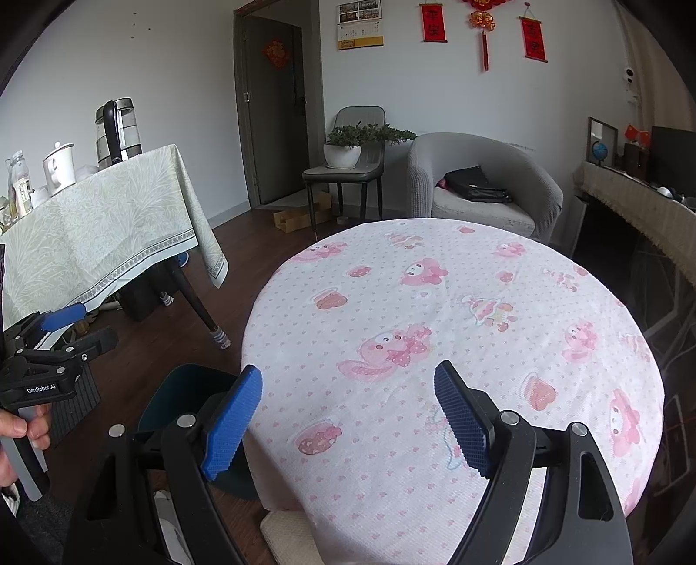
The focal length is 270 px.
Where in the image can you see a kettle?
(117, 130)

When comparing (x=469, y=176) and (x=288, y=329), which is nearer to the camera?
(x=288, y=329)

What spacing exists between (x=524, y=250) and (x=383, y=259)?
0.241m

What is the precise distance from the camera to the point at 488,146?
1196mm

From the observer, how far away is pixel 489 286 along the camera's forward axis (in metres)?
0.281

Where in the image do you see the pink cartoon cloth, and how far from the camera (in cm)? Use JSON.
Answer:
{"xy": [456, 330], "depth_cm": 22.7}

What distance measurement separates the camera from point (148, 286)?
41.55 inches

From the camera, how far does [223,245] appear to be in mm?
1702

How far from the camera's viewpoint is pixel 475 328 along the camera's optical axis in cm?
22.7

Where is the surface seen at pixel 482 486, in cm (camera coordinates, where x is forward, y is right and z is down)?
(11.3, 8.1, 11.6)

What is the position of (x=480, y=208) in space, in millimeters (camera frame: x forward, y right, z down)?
(1013, 578, -365)

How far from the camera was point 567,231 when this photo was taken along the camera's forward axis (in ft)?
3.933

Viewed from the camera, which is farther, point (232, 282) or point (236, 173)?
point (236, 173)

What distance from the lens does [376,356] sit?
0.210 meters

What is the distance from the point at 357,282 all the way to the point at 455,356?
0.452ft

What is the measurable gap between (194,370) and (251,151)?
223.0 cm

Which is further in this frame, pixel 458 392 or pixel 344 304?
pixel 344 304

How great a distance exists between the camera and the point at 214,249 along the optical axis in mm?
680

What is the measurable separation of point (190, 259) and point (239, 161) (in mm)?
1081
